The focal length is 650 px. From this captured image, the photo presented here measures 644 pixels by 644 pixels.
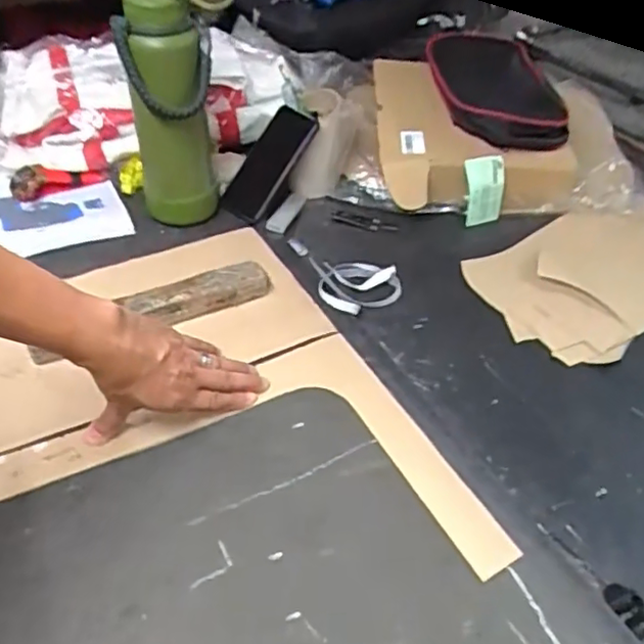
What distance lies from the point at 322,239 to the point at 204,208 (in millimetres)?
175

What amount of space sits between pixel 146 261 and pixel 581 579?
59.1 cm

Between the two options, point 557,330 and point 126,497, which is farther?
point 557,330

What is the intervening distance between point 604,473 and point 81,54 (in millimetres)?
1065

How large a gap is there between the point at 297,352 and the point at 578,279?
1.198ft

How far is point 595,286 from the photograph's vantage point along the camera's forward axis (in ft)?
2.597

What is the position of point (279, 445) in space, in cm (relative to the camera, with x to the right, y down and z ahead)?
(-3.9, 11.4, 60.1)

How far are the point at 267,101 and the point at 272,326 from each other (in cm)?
48.9

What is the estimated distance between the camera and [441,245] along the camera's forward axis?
88.7 centimetres

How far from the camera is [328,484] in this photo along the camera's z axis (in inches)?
22.24

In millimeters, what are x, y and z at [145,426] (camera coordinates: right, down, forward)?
(-165, 98, 605)

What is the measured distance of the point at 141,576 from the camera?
1.639 feet

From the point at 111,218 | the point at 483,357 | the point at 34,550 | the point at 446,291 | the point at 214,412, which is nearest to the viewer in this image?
the point at 34,550

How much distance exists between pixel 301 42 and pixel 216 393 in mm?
877

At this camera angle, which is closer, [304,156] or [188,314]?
[188,314]

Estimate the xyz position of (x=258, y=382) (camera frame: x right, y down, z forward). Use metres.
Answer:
(-0.064, 0.061, 0.645)

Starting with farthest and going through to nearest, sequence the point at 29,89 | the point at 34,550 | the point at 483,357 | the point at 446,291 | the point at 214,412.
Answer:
the point at 29,89, the point at 446,291, the point at 483,357, the point at 214,412, the point at 34,550

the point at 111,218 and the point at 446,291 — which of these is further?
the point at 111,218

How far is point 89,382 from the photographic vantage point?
667mm

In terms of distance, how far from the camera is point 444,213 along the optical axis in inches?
36.11

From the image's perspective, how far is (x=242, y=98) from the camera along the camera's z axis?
1.001 metres

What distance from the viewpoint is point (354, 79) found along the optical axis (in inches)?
41.83

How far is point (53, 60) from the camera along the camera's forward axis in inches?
44.20
